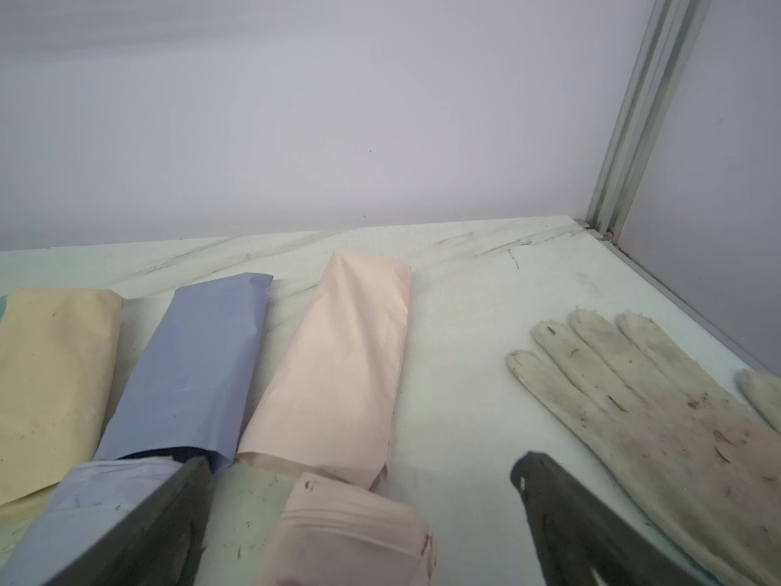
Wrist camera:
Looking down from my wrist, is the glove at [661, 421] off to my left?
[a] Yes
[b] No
b
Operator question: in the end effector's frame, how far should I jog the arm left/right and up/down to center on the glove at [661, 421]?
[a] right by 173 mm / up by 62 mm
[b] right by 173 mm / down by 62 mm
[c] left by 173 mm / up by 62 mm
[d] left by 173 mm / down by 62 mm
b
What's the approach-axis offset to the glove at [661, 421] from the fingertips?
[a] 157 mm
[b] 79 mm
b
